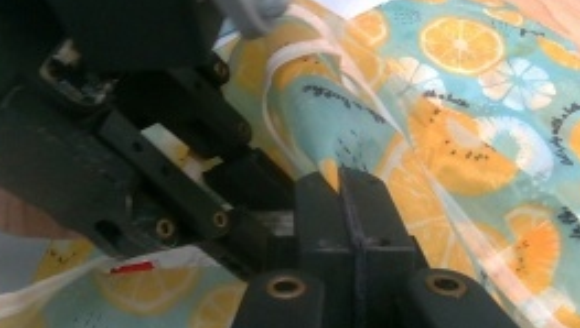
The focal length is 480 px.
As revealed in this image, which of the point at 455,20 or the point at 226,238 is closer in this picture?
the point at 226,238

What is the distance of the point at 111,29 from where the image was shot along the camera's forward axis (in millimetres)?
103

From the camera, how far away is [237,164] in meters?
0.17

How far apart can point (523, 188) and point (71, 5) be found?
0.685ft

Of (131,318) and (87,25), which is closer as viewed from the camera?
(87,25)

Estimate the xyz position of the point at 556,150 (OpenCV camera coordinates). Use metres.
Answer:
(0.138, -0.007, 0.246)

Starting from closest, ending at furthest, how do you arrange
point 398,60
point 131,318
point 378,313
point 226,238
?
point 378,313
point 226,238
point 131,318
point 398,60

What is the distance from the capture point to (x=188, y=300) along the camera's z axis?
0.20 meters

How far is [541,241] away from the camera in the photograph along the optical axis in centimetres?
21.4

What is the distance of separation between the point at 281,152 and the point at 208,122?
0.03 m

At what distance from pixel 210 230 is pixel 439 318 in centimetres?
8.8

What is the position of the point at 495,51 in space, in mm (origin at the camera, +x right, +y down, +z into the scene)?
(125, -68, 294)

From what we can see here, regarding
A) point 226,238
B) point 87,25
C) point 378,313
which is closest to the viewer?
point 378,313

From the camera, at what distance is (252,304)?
6.7 cm

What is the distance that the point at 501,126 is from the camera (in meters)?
0.26

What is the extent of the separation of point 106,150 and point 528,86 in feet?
0.80

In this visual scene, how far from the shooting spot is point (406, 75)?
0.929 ft

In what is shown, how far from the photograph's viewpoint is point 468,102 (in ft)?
0.89

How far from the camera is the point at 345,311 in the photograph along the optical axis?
81 millimetres

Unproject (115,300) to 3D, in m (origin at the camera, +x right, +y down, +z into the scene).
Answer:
(-0.074, 0.059, 0.203)

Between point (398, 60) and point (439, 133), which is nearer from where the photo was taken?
point (439, 133)

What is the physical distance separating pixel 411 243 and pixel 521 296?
14.7cm

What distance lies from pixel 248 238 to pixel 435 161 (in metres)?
0.13
